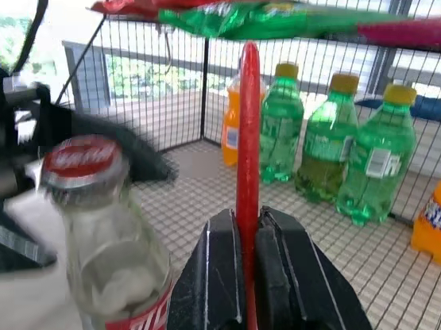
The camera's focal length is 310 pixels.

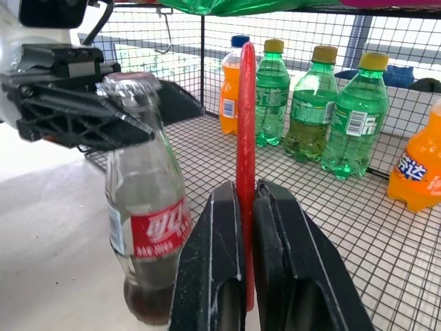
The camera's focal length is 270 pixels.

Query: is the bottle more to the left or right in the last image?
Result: right
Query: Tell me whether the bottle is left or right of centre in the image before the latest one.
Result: right
